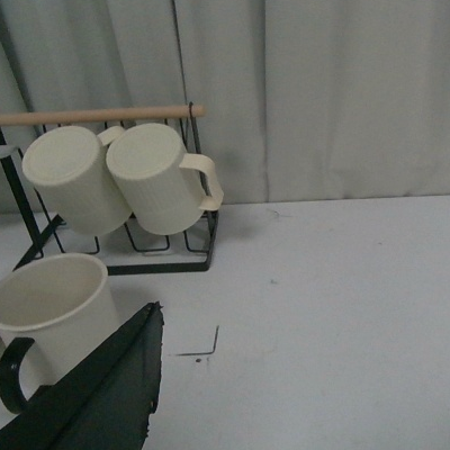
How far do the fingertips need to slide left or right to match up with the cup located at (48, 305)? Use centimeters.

23.3 cm to the left.

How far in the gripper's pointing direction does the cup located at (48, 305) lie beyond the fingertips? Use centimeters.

Approximately 23.4 cm.

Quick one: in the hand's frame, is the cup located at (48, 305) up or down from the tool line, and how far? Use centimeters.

21.8 cm down.

